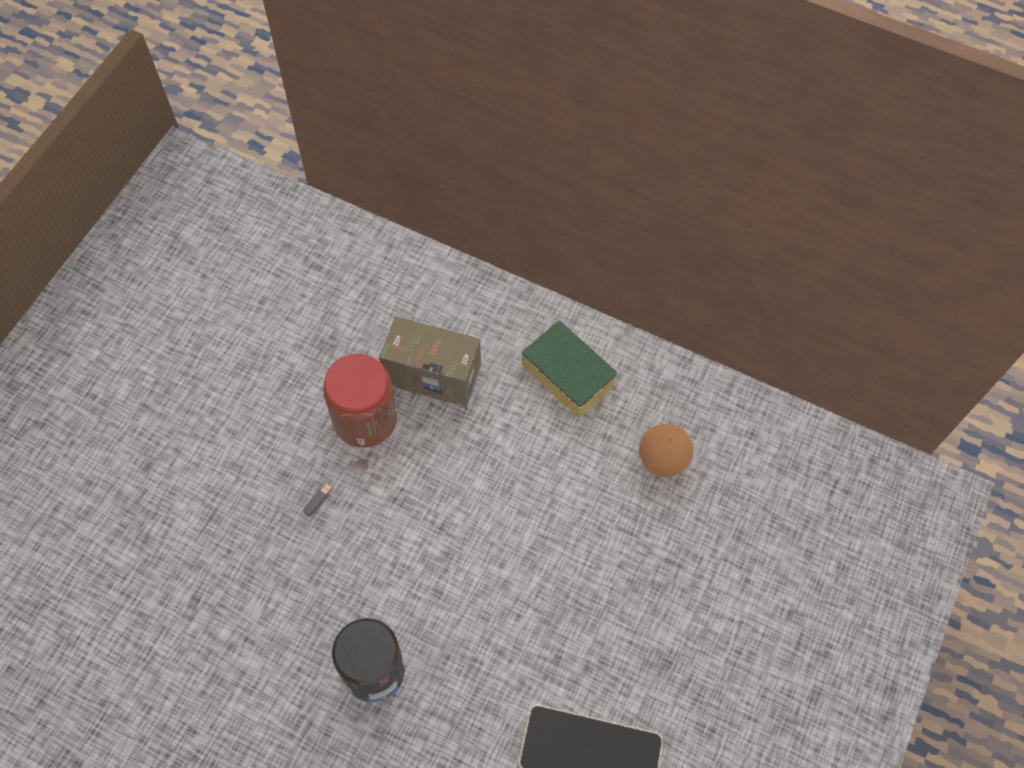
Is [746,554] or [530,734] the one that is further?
[746,554]

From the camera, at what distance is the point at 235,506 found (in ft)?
4.754

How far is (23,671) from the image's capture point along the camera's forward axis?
1.355 meters

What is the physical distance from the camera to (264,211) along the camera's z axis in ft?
5.391

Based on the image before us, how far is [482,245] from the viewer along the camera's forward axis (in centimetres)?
216.4

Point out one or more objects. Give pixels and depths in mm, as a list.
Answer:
- box [431, 361]: 1454 mm
- plug [317, 500]: 1442 mm

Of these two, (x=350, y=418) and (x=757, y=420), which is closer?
(x=350, y=418)

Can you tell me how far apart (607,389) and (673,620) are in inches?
12.34

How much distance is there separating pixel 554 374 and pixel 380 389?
23.8 cm

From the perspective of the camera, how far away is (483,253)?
2188 mm

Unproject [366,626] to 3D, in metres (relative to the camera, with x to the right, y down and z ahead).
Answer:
(-0.162, 0.270, 1.275)

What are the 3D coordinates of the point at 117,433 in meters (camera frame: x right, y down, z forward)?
(-0.513, 0.064, 1.490)

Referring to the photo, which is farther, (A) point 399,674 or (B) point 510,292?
(B) point 510,292

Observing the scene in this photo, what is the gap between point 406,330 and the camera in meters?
1.473

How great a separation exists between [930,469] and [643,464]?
37.7cm

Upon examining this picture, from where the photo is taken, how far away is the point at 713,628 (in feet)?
4.565

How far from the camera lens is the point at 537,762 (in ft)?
4.306

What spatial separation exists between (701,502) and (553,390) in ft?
0.788
